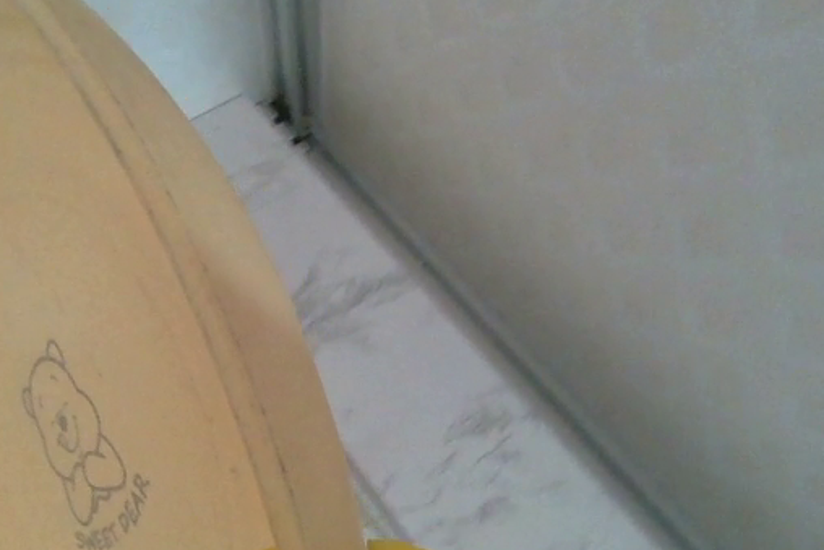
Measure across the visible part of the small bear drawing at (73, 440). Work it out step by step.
Real span ~ 3.4 cm
Endpoints: (35, 363), (103, 499)
Span in pixels = sqrt((103 - 35)**2 + (499 - 363)**2) = 152 px
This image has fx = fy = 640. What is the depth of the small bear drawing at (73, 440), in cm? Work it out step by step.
Distance from the camera = focal length * real span / span in pixels = 640 * 3.4 / 152 = 14.3 cm
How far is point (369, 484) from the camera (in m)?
0.41
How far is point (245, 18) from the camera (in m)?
0.50
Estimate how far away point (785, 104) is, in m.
0.25
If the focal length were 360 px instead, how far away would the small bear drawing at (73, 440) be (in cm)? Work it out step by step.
Distance from the camera = focal length * real span / span in pixels = 360 * 3.4 / 152 = 8.1 cm
